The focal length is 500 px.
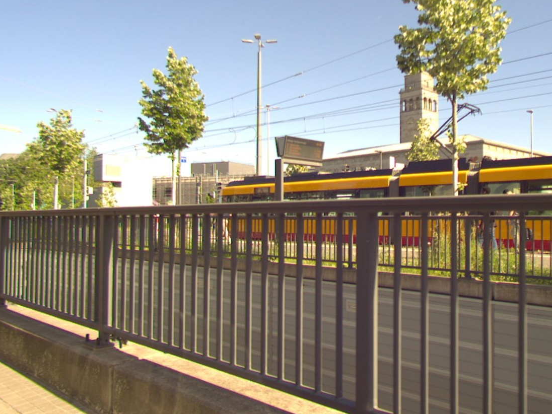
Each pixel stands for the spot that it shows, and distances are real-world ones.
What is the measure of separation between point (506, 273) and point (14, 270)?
23.5 ft

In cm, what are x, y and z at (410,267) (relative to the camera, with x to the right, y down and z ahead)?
(255, 111, 924)

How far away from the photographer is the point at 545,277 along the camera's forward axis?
268 inches

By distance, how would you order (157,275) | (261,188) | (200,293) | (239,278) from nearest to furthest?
(239,278)
(200,293)
(157,275)
(261,188)

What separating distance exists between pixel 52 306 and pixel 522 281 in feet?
58.5

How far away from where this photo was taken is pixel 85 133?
24.4m

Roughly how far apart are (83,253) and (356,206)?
284cm

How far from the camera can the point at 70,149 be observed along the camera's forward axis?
23519 mm

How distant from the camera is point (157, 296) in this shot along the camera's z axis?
14333 millimetres

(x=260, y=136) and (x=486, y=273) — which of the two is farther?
(x=260, y=136)

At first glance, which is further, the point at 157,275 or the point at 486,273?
the point at 157,275

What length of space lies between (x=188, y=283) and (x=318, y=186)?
10873 millimetres

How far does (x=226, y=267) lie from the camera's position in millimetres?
12091

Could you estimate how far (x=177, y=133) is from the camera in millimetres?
16157

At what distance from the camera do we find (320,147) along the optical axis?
51.3 ft

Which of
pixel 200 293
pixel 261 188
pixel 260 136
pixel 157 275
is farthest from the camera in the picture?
pixel 260 136

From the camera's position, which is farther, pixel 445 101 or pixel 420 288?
pixel 445 101

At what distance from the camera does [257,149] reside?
3809cm

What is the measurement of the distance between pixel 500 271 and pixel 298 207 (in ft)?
23.4

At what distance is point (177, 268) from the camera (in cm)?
1368

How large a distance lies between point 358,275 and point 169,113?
10.4m

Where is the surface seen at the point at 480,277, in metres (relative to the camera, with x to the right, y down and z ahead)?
(3.45, 1.15, 8.13)

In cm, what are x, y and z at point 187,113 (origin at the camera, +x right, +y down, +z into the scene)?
(-277, -289, 1641)
